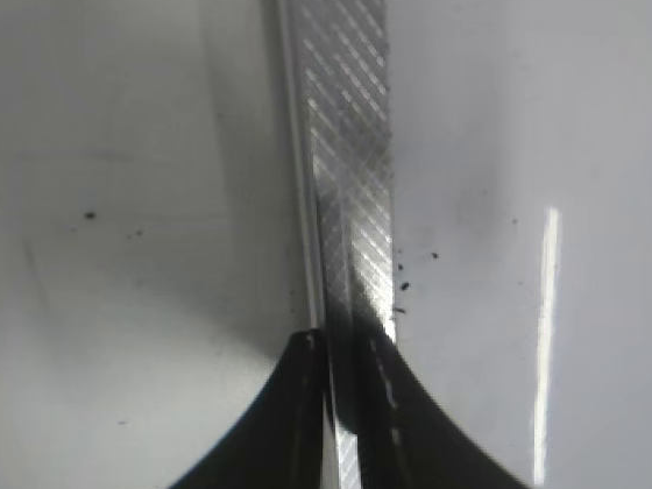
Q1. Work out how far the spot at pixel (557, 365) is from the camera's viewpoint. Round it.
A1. The spot at pixel (557, 365) sits about 14 cm away.

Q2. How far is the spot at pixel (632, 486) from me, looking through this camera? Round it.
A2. That's 17 cm.

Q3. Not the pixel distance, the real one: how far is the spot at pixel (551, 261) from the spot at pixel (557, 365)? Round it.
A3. My estimate is 3 cm.

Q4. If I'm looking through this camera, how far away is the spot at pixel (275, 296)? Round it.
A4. Looks like 12 cm.

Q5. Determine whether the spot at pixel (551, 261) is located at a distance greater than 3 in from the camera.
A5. Yes.

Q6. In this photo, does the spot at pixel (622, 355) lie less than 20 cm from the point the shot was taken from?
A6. Yes.

